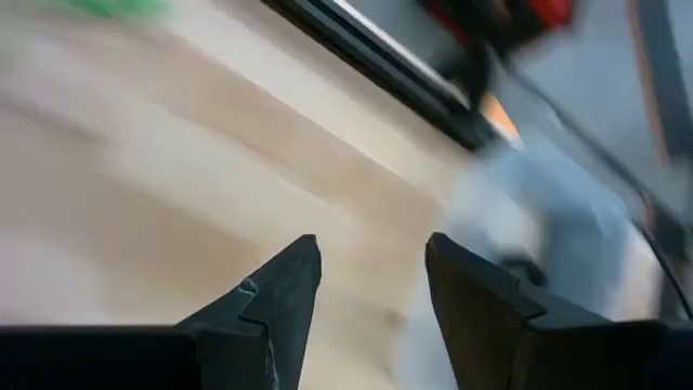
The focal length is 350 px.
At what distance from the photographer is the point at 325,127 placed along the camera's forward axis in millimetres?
240

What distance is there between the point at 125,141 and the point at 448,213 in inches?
8.65

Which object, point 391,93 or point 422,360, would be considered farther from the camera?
point 391,93

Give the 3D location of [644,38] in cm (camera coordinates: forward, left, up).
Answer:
(211.1, -181.9, 93.0)

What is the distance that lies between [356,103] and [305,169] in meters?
0.06

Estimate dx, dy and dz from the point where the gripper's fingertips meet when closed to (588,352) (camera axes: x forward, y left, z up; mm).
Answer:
(-62, -22, -3)

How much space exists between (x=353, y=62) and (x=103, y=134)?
0.16 meters

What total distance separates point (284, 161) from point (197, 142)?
5.2cm

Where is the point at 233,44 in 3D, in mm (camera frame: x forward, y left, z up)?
(221, 70, 93)

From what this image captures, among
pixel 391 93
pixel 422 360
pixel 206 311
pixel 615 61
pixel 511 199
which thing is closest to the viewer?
pixel 206 311

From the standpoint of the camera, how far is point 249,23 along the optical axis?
0.744ft

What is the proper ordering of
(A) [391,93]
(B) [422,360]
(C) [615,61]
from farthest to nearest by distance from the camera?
(C) [615,61]
(A) [391,93]
(B) [422,360]

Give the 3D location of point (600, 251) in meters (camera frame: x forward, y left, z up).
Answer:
(0.280, -0.205, -0.048)

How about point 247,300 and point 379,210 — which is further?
point 379,210

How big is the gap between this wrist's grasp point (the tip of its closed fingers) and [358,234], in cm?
13.1

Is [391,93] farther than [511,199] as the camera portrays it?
No

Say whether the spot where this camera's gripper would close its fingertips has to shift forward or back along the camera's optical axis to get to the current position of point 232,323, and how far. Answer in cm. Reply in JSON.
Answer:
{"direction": "back", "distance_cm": 5.2}

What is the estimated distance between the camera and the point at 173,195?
0.20 meters

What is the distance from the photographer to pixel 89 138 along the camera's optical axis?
0.18m

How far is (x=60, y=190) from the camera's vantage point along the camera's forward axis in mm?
175

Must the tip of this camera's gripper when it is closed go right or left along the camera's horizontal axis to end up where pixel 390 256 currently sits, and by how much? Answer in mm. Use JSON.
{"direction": "right", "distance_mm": 21}

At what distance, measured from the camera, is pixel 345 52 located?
24.7 centimetres

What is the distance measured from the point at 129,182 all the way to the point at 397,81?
181 millimetres

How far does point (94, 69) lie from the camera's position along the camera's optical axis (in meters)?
0.19

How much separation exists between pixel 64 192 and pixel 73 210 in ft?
0.03

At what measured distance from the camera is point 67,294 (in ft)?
0.56

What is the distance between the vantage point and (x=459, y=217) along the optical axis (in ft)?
0.90
